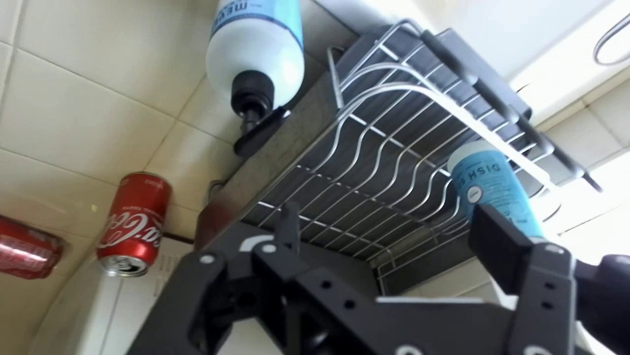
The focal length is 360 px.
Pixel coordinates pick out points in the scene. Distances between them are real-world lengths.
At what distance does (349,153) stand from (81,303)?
1.414 feet

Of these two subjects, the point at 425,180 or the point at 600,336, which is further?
the point at 425,180

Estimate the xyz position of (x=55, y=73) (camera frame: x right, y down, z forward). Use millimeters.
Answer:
(-257, -104, 355)

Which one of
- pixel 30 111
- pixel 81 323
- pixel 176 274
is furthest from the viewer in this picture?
pixel 81 323

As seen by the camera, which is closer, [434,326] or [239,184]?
[434,326]

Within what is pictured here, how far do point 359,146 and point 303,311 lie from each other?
0.305 meters

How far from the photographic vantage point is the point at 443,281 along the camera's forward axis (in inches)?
19.96

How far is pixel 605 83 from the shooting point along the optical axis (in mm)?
429

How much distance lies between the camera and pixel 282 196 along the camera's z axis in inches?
18.35

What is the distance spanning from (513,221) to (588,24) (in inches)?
8.70

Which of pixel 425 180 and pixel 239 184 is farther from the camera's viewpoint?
pixel 425 180

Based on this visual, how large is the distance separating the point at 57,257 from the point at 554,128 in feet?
2.402

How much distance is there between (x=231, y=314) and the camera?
11.4cm

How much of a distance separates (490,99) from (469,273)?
0.939 ft

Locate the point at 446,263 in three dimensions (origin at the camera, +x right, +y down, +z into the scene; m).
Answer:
(0.183, 0.119, 0.512)

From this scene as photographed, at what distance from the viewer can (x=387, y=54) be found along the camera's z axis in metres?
0.320

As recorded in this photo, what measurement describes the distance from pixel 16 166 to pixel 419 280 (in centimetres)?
55.4

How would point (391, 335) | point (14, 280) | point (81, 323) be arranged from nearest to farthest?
point (391, 335) < point (81, 323) < point (14, 280)

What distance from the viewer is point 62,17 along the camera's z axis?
0.315 metres

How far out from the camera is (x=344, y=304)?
85 mm

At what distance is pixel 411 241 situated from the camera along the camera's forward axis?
0.562 metres

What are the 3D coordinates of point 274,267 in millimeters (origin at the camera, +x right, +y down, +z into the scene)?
(-13, 26, 107)

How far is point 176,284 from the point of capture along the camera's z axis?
0.099m
